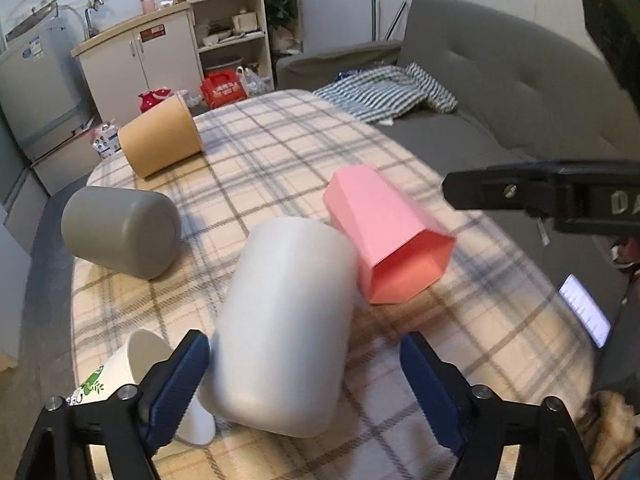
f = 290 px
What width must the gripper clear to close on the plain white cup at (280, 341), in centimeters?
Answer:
About 6.2 centimeters.
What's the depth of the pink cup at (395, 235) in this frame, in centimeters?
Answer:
About 15.0 centimeters.
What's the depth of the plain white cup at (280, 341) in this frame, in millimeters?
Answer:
About 111 millimeters.
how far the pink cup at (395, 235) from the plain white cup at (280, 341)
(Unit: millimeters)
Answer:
About 85 millimeters.
